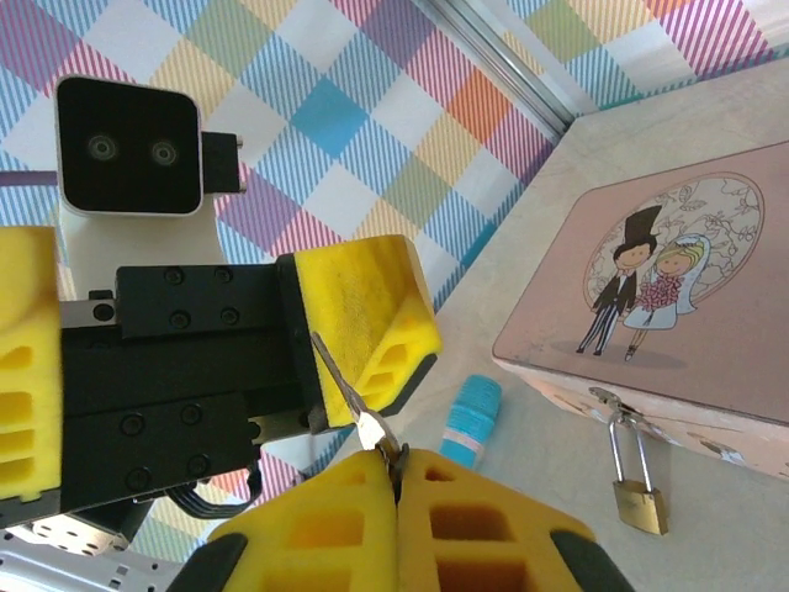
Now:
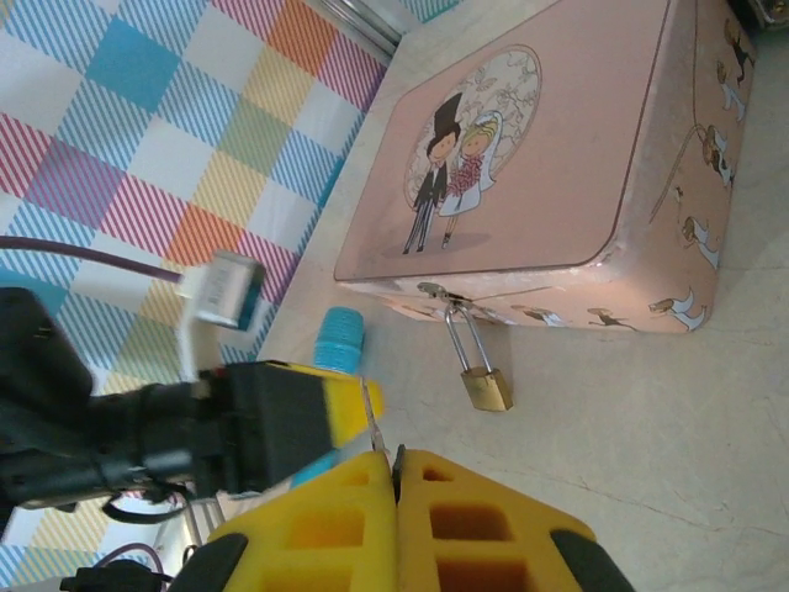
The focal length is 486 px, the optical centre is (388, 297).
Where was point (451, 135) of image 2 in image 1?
[645, 246]
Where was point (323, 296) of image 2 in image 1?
[459, 357]
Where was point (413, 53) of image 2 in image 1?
[586, 137]
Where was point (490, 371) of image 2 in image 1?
[649, 490]
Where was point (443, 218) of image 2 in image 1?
[628, 329]
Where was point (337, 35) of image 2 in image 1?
[510, 108]
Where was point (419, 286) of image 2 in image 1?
[591, 389]
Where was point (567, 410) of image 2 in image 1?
[737, 557]
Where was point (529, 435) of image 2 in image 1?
[684, 570]
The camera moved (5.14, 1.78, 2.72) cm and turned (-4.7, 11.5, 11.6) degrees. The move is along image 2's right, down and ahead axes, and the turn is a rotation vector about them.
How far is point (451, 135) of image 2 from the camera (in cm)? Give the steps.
Same point in image 1: (645, 246)
Lens distortion: small
Without the rotation = (645, 246) rotated by (4.7, -11.5, -11.6) degrees = (516, 173)
Parallax in x = 516 - 451 = 65 px
Pixels from centre = 516 - 388 = 128 px
Depth = (focal length * move right - pixels from centre * move ahead) / parallax = (486 * 5.14 - 128 * 2.72) / 65 = (2498.04 - 348.16) / 65 = 2149.88 / 65 = 33.1 cm
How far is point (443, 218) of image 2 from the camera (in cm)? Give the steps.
Same point in image 1: (628, 329)
Lens distortion: small
Without the rotation = (628, 329) rotated by (4.7, -11.5, -11.6) degrees = (515, 252)
Parallax in x = 515 - 443 = 72 px
Pixels from centre = 515 - 388 = 127 px
Depth = (focal length * move right - pixels from centre * move ahead) / parallax = (486 * 5.14 - 127 * 2.72) / 72 = (2498.04 - 345.44) / 72 = 2152.6 / 72 = 29.9 cm
